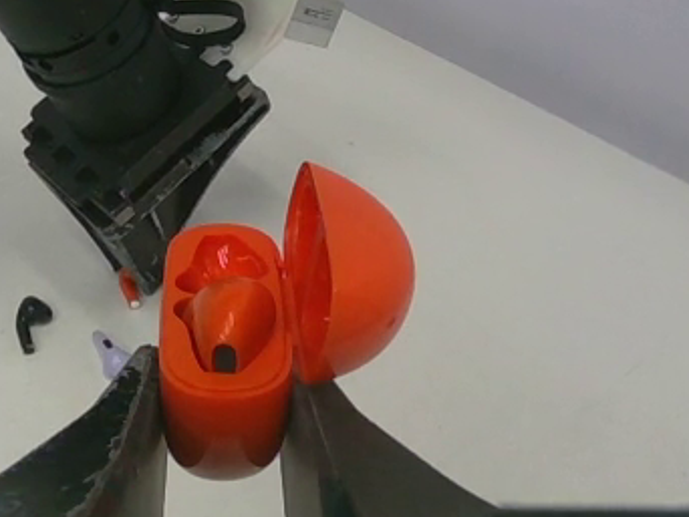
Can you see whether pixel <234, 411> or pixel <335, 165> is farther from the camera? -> pixel <335, 165>
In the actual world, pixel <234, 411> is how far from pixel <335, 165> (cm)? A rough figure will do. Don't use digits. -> forty-three centimetres
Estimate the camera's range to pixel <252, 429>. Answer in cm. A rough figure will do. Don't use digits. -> eleven centimetres
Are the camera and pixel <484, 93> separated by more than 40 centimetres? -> yes
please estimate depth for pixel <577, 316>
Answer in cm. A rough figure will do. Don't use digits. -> forty-six centimetres
